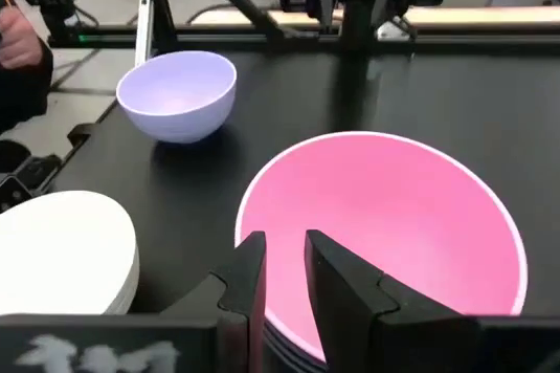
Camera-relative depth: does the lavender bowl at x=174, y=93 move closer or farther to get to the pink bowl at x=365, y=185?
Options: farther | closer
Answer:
closer
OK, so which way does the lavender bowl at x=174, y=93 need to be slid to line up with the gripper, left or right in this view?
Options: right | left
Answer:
right
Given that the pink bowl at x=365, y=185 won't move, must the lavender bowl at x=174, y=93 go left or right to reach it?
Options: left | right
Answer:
right
